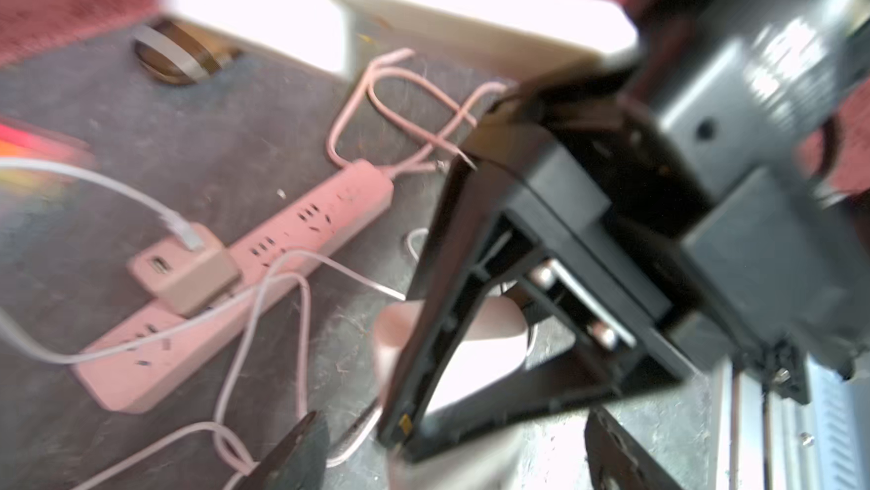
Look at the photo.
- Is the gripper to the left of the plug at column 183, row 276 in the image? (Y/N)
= N
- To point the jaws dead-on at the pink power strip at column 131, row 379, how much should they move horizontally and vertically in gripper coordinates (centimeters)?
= 18.9 to the left, 7.0 down
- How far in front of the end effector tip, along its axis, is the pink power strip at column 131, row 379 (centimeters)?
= 7.6
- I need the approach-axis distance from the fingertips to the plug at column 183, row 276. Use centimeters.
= 9.6
